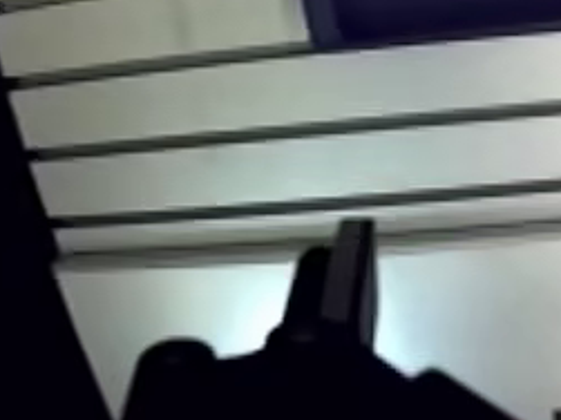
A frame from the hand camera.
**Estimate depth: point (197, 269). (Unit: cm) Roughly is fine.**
About 55 centimeters.

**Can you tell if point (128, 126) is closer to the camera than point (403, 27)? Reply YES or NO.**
NO

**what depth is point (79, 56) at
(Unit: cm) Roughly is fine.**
About 51 centimeters from the camera.

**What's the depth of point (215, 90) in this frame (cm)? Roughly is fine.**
Maybe 50 centimeters.

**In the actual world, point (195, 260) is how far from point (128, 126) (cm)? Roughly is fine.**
My estimate is 10 centimeters.

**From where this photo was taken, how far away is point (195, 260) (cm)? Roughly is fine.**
The camera is 55 centimeters from point (195, 260).

